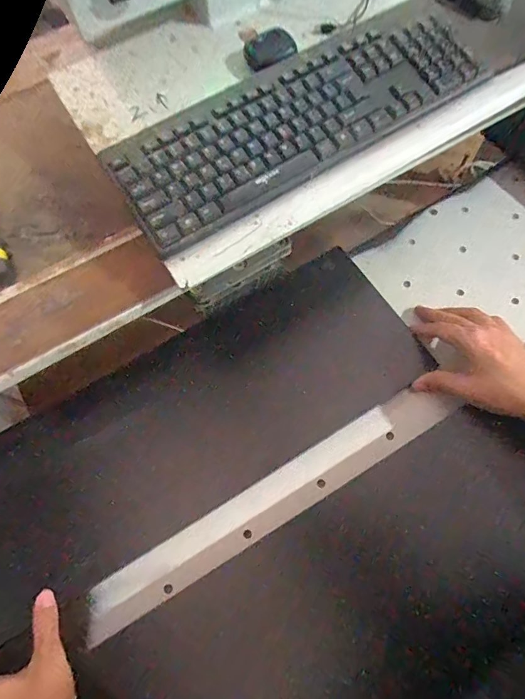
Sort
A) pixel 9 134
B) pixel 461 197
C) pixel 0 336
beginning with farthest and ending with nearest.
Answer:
pixel 461 197, pixel 9 134, pixel 0 336

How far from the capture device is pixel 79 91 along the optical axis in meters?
0.476

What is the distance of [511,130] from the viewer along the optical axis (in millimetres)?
694

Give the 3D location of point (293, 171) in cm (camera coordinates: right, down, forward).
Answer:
(3.2, -18.7, 44.4)

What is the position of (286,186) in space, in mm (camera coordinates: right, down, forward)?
(26, -171, 443)

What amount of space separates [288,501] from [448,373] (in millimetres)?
236

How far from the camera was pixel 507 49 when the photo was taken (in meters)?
0.623

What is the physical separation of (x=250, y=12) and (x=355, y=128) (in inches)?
8.31

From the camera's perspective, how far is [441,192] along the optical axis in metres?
1.452

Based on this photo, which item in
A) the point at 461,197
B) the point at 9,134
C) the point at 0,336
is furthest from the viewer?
the point at 461,197

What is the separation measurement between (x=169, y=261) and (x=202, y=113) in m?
0.170

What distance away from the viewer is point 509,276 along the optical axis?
592 millimetres

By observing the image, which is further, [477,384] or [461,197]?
[461,197]

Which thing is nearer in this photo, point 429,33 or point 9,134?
point 429,33

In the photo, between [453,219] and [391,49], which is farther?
[453,219]

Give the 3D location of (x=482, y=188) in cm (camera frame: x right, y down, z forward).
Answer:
(32.1, -23.5, 61.6)

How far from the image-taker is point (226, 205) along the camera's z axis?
43.2 centimetres

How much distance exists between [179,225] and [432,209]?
1.284 ft

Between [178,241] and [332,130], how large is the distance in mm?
206

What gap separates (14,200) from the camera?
0.509 meters

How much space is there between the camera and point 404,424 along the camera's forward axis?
0.505 metres

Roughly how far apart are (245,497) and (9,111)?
1.993ft

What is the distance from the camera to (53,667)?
1.251 ft
